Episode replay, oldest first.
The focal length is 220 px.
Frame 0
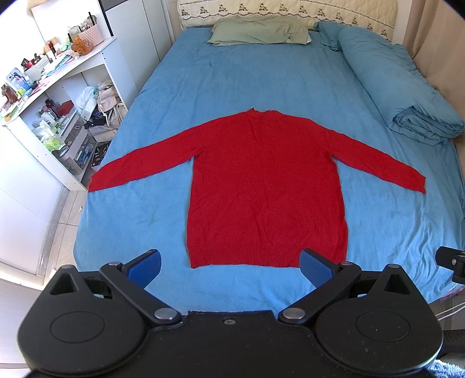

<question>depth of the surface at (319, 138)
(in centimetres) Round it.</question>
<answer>around 64 cm</answer>
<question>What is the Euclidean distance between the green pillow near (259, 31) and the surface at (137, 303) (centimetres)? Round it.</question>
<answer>around 145 cm</answer>
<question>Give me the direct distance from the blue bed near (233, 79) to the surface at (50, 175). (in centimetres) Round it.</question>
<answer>around 114 cm</answer>
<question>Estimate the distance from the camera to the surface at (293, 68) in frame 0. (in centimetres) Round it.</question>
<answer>around 89 cm</answer>
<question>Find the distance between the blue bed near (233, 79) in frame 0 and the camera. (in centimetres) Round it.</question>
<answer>around 86 cm</answer>
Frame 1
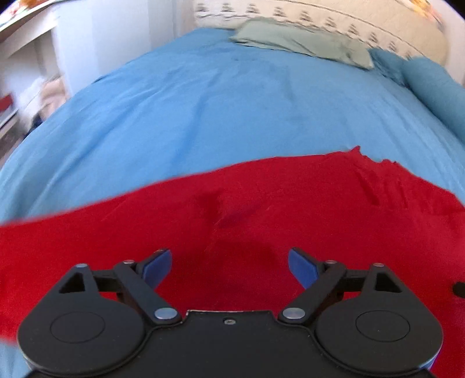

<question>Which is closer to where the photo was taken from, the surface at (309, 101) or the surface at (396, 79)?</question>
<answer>the surface at (309, 101)</answer>
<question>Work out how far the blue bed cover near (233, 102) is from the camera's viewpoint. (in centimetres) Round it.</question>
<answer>around 33 cm</answer>
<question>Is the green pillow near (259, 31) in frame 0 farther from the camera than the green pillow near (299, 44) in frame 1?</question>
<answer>yep</answer>
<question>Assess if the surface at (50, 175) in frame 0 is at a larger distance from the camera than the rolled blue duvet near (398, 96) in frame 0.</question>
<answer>yep</answer>
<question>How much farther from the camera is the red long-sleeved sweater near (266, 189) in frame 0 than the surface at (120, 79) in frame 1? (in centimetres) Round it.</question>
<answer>20 cm</answer>
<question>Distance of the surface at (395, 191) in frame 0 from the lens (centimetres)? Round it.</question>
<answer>around 54 cm</answer>
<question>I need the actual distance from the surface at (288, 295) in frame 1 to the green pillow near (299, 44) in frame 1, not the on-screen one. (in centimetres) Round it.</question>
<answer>around 92 cm</answer>
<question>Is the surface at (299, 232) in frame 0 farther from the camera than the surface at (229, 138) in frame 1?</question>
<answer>yep</answer>
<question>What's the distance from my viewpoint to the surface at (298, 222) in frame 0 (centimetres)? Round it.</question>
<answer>around 52 cm</answer>
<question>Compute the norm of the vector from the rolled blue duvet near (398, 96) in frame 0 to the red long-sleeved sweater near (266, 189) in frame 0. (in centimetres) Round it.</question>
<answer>around 69 cm</answer>
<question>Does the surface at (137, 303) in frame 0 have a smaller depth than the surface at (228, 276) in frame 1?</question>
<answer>yep</answer>
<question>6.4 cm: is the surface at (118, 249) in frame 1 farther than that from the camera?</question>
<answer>yep</answer>
